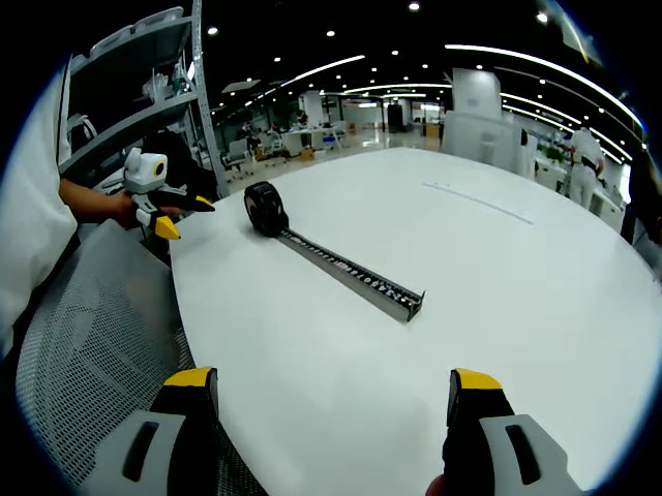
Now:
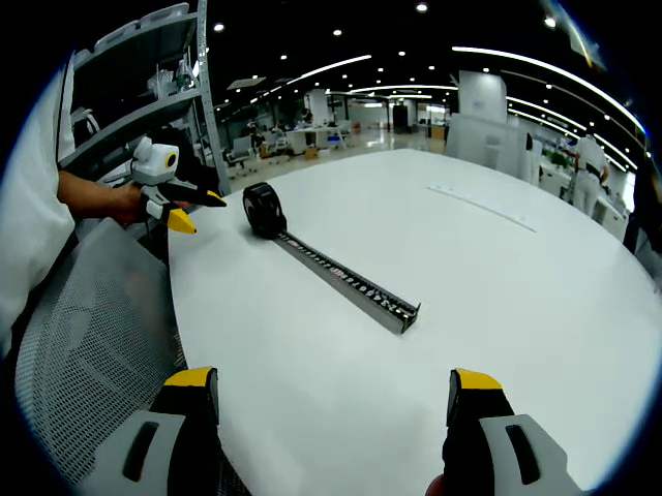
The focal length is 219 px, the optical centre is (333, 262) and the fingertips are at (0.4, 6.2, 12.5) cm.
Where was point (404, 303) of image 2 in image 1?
[409, 292]
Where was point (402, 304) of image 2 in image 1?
[407, 293]
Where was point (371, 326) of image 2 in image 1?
[376, 316]
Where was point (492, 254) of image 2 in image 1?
[492, 246]
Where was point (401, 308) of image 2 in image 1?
[406, 297]
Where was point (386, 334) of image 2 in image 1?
[391, 323]
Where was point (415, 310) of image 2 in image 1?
[419, 298]
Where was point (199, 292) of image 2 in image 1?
[200, 291]
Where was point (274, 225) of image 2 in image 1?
[276, 223]
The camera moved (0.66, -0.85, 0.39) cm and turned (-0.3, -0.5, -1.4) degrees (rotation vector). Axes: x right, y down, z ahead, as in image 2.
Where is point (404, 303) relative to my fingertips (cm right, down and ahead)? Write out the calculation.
Match in image 1: (409, 292)
Lens distortion: small
Without the rotation = (409, 292) rotated by (0.3, 0.5, 1.4) degrees = (410, 293)
Shift in y = 293 - 303 = -10 px
Pixels from centre = 293 - 262 = 31 px
Depth = (focal length * move down - pixels from centre * move ahead) / shift = (219 * (-0.85) - 31 * 0.39) / (-10) = (-186.15 - 12.09) / (-10) = -198.24 / (-10) = 19.8 cm
Right of the camera ≈ 6.7 cm
Down from the camera ≈ 3.9 cm
From the fingertips = (right, down, depth) - fingertips = (6.7, 3.9, 19.8) - (0.4, 6.2, 12.5) = (6.3, -2.3, 7.3) cm
Between the fingers? no
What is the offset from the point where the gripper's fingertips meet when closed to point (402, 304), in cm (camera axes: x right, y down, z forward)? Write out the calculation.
Match in image 1: (407, 293)
Lens distortion: small
Without the rotation = (407, 293) rotated by (0.3, 0.5, 1.4) degrees = (408, 294)
Shift in y = 294 - 304 = -10 px
Pixels from centre = 294 - 262 = 32 px
Depth = (focal length * move down - pixels from centre * move ahead) / shift = (219 * (-0.85) - 32 * 0.39) / (-10) = (-186.15 - 12.48) / (-10) = -198.63 / (-10) = 19.9 cm
Right of the camera ≈ 6.5 cm
Down from the camera ≈ 4.0 cm
From the fingertips = (right, down, depth) - fingertips = (6.5, 4.0, 19.9) - (0.4, 6.2, 12.5) = (6.1, -2.2, 7.4) cm
Between the fingers? no
